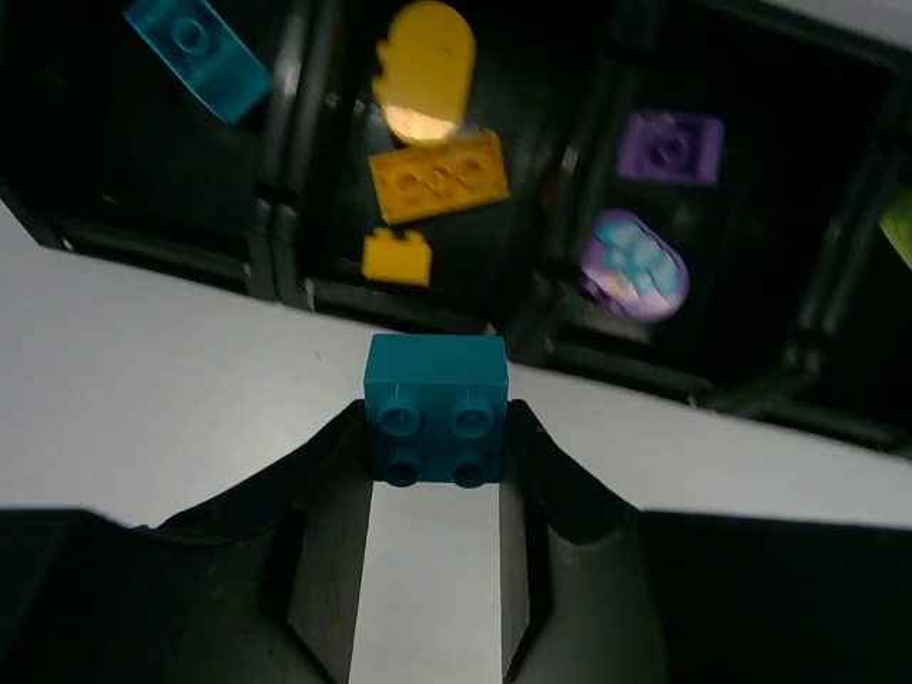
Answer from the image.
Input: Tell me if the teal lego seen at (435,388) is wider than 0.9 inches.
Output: Yep.
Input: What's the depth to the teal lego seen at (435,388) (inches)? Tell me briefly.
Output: Approximately 5.1 inches.
